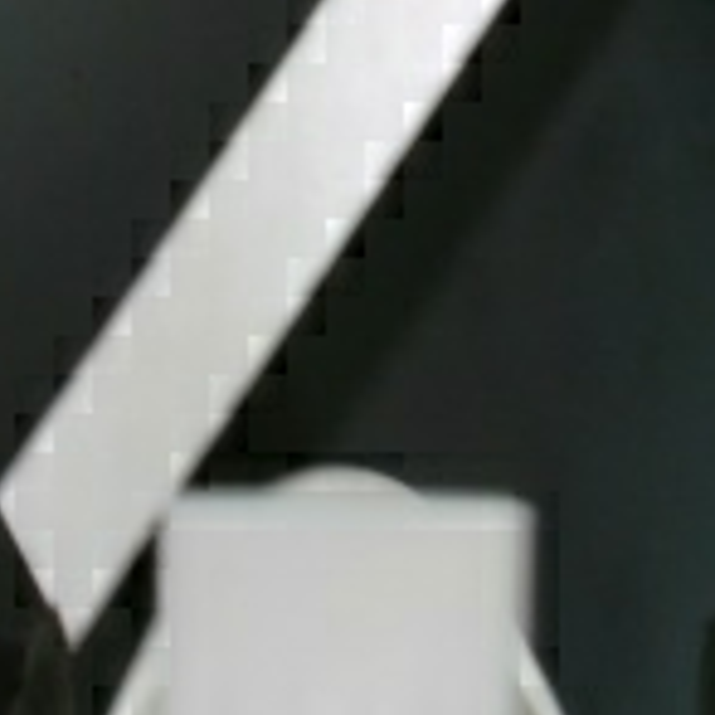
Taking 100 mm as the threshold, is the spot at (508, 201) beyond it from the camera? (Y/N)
Y
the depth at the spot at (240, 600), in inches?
3.1 in
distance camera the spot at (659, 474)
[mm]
169 mm
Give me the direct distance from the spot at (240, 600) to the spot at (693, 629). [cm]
12.7 cm
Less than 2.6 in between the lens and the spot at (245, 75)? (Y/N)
N
